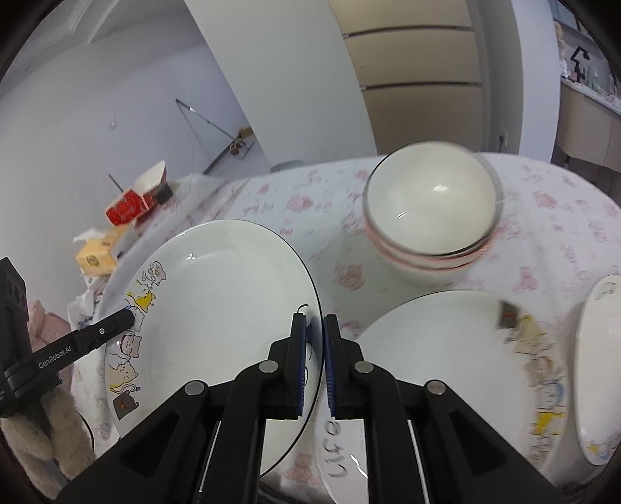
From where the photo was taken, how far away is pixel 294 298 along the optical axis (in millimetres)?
143

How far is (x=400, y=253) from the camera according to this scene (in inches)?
6.43

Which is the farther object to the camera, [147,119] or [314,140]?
[147,119]

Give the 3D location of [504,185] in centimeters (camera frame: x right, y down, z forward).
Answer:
(28.5, -10.7, 24.9)

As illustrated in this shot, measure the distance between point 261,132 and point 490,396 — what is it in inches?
75.28

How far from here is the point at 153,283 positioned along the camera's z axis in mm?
190

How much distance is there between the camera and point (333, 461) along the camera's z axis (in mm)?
125

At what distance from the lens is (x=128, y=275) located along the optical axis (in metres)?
0.307

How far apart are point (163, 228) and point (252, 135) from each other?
3243 millimetres

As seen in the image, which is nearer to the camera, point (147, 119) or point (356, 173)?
point (356, 173)

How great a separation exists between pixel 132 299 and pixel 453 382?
291 mm

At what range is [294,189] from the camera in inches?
15.47

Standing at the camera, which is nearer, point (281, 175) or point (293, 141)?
point (281, 175)

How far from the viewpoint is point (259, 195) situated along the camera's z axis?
422 millimetres

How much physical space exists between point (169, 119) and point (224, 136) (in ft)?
2.900

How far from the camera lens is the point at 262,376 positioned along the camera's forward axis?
0.071 metres

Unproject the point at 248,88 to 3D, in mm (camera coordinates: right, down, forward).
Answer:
(-424, -1187, 1311)

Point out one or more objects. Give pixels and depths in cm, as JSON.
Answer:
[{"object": "bowls", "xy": [431, 216], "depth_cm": 19.4}]
